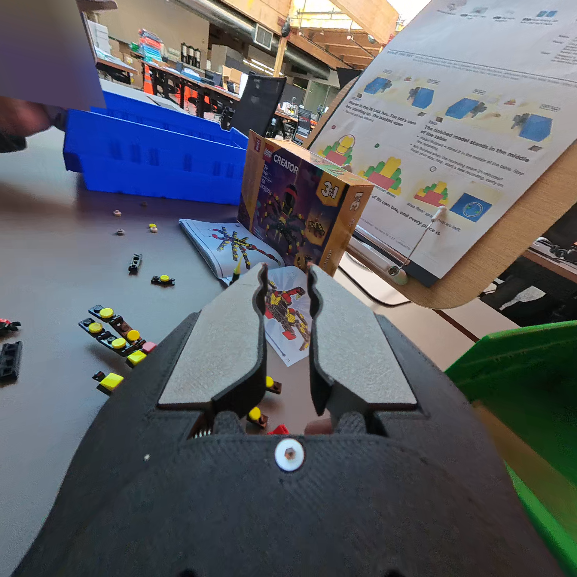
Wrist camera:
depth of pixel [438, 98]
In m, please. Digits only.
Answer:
0.310
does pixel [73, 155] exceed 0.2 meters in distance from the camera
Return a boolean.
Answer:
true
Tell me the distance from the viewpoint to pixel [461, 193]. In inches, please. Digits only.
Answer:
10.8
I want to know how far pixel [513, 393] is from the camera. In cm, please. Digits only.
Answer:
28.2
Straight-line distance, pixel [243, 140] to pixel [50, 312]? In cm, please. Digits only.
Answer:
47.8
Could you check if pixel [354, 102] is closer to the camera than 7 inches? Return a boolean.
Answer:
false
